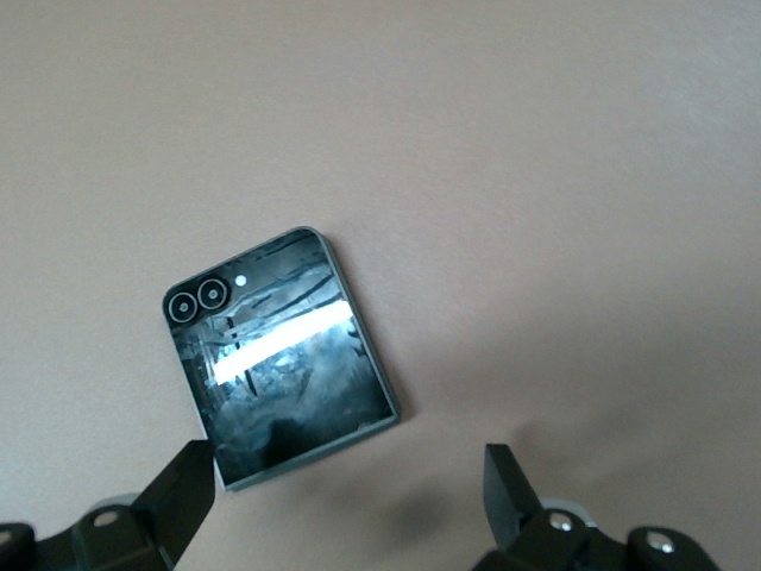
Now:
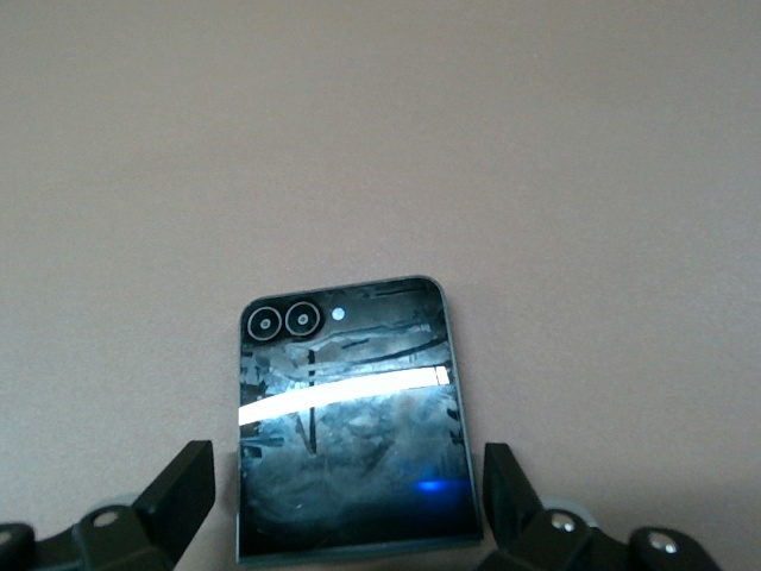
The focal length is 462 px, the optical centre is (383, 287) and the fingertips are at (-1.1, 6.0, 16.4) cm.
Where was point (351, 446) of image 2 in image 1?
[282, 382]
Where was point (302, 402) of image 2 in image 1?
[235, 362]
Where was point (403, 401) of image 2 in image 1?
[312, 336]
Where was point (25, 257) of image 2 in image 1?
out of view
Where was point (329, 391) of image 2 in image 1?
[254, 348]
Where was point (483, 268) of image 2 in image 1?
[354, 200]
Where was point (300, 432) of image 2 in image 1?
[240, 384]
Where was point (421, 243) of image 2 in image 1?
[297, 193]
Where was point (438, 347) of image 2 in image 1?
[328, 284]
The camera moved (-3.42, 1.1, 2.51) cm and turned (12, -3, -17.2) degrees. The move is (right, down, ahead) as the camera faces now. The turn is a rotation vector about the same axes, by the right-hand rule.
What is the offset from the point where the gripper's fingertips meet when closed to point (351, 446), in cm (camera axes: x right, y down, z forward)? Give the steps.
Match in image 1: (282, 382)
Lens distortion: small
With the camera's turn undone = (282, 382) rotated by (-12, 3, 17.2) degrees = (262, 452)
Parallax in x = 262 - 351 = -89 px
Pixels from centre = 262 - 383 = -121 px
Depth = (focal length * move right - pixels from centre * move ahead) / parallax = (462 * (-3.42) - (-121) * 2.51) / (-89) = (-1580.04 - (-303.71)) / (-89) = -1276.33 / (-89) = 14.3 cm
Right of the camera = (x - centre x) * depth / focal length = (351 - 383) * 14.3 / 462 = -1.0 cm
Down from the camera = (y - centre y) * depth / focal length = (446 - 287) * 14.3 / 462 = 4.9 cm
Offset = (right, down, depth) - fingertips = (-1.0, 4.9, 14.3) - (-1.1, 6.0, 16.4) = (0.1, -1.1, -2.1) cm
Between the fingers? maybe
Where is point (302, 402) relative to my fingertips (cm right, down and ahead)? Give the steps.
Match in image 1: (235, 362)
Lens distortion: small
With the camera's turn undone = (235, 362) rotated by (-12, 3, 17.2) degrees = (224, 416)
Parallax in x = 224 - 302 = -78 px
Pixels from centre = 224 - 383 = -159 px
Depth = (focal length * move right - pixels from centre * move ahead) / parallax = (462 * (-3.42) - (-159) * 2.51) / (-78) = (-1580.04 - (-399.09)) / (-78) = -1180.95 / (-78) = 15.1 cm
Right of the camera = (x - centre x) * depth / focal length = (302 - 383) * 15.1 / 462 = -2.6 cm
Down from the camera = (y - centre y) * depth / focal length = (402 - 287) * 15.1 / 462 = 3.8 cm
Offset = (right, down, depth) - fingertips = (-2.6, 3.8, 15.1) - (-1.1, 6.0, 16.4) = (-1.5, -2.2, -1.3) cm
Between the fingers? no
